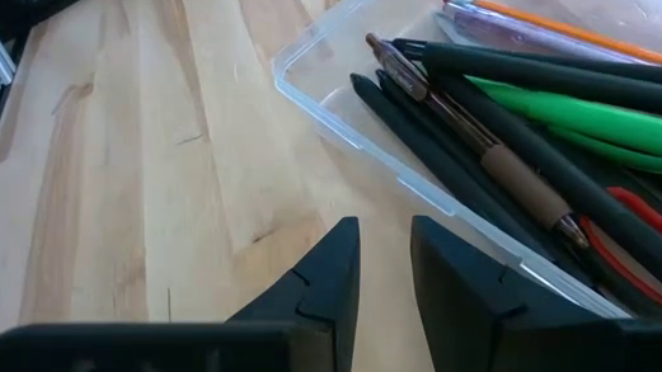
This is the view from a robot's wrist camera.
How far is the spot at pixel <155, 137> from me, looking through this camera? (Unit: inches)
Close to 10 inches.
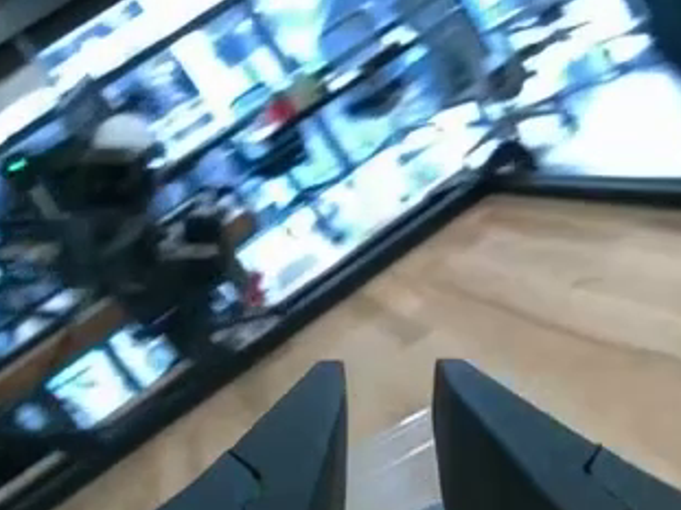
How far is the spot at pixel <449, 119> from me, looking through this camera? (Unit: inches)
Close to 143 inches.
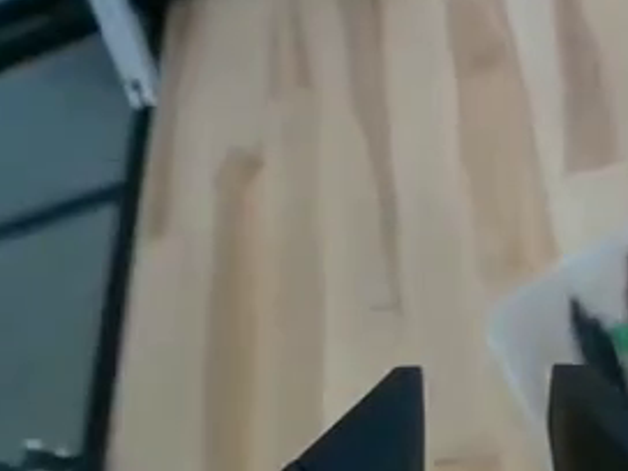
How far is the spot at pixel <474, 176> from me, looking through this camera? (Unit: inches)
Close to 16 inches.
